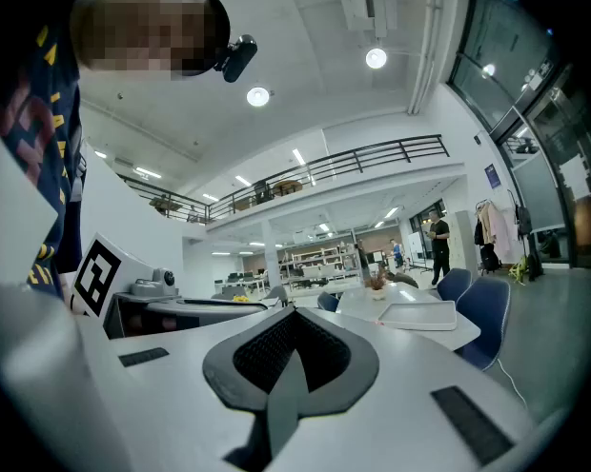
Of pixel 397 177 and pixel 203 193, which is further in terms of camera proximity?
pixel 203 193

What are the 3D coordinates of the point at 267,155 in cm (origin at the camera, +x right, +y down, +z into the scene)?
(-114.8, -329.4, 539.5)

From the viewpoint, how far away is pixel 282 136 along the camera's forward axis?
12.863 ft

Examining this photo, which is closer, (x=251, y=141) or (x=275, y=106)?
(x=275, y=106)

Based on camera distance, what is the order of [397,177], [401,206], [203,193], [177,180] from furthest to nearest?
[203,193] → [177,180] → [401,206] → [397,177]

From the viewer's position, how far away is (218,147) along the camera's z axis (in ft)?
14.21

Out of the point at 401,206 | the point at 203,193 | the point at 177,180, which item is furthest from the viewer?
the point at 203,193

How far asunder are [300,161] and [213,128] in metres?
3.62

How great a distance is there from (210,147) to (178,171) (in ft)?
6.47

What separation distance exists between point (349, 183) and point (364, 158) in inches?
39.77

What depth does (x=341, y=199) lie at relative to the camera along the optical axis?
122.98 inches

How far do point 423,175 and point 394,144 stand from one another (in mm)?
1179

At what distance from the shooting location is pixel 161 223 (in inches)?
80.30

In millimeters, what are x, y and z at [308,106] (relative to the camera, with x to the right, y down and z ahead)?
(378, -3854, 3413)

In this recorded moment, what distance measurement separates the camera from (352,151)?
327.7 centimetres

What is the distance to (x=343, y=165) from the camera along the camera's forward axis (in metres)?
3.41

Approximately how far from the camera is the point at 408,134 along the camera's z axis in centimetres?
285.8

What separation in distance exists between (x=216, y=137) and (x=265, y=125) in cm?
173.6

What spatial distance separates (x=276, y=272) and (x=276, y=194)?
223.1 cm

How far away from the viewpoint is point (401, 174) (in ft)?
8.77

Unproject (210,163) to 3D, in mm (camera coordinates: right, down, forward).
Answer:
(-3239, -2781, 4684)

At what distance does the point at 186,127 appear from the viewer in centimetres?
335.2

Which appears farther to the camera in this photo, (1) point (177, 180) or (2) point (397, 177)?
(1) point (177, 180)
